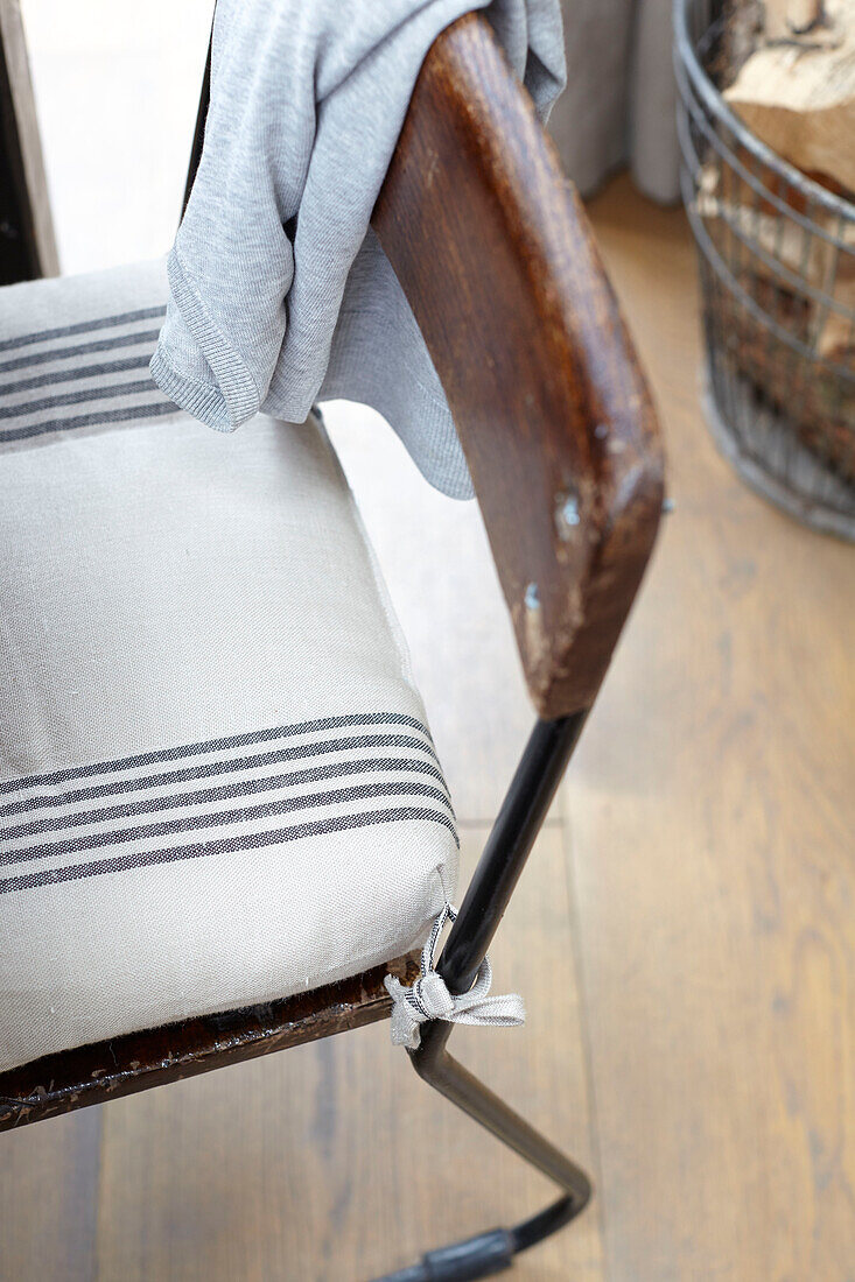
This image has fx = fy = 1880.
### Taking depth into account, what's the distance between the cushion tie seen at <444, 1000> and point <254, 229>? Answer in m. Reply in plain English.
distance from the cushion tie seen at <444, 1000> to point <254, 229> is roughly 0.403 metres

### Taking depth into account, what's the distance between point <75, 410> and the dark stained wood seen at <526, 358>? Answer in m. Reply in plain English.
distance from point <75, 410> to the dark stained wood seen at <526, 358> is roughly 0.422 metres

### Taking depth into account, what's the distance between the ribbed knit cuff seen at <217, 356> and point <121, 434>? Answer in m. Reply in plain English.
distance from the ribbed knit cuff seen at <217, 356> to point <121, 434> is roughly 0.157 metres

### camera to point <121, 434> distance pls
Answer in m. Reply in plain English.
By my estimate, point <121, 434> is 1.112 metres from the camera.

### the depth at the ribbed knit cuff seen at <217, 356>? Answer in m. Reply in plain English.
The depth of the ribbed knit cuff seen at <217, 356> is 0.975 metres.

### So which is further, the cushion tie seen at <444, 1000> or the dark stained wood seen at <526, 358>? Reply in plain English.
Of the cushion tie seen at <444, 1000> and the dark stained wood seen at <526, 358>, the more distant from the viewpoint is the cushion tie.

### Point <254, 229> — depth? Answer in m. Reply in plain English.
The estimated depth of point <254, 229> from the camera is 0.926 metres.

